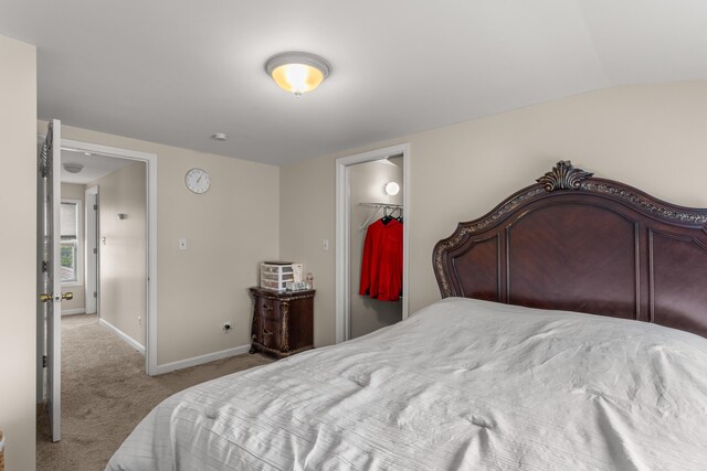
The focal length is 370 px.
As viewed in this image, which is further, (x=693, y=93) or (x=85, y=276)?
(x=85, y=276)

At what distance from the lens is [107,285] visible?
524 centimetres

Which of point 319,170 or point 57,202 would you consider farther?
point 319,170

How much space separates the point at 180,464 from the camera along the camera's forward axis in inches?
46.3

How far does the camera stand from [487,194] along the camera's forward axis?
2.63 metres

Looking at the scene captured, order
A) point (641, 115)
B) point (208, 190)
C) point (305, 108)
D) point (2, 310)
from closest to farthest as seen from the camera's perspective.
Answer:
point (2, 310)
point (641, 115)
point (305, 108)
point (208, 190)

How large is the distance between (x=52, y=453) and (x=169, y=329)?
1417mm

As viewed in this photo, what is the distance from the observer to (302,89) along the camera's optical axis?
6.25 feet

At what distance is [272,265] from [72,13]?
279 centimetres

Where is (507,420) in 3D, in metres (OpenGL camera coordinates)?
(0.49, -0.59, -1.17)

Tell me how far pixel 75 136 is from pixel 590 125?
3.73m

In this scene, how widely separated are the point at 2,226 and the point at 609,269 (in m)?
3.02

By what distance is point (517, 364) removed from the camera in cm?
160

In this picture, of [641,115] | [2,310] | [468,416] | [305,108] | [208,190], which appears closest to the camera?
[468,416]

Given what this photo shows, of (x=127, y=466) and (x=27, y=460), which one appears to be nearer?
(x=127, y=466)

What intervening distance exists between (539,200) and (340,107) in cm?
141

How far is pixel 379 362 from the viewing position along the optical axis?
1692 mm

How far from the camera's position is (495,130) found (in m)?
2.61

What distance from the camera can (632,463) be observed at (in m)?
0.92

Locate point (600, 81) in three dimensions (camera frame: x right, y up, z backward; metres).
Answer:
(1.38, 0.86, -2.06)

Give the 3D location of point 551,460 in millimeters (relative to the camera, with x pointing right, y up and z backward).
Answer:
(520, -591, -968)

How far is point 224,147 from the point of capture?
11.7 ft

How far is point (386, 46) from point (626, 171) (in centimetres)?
153
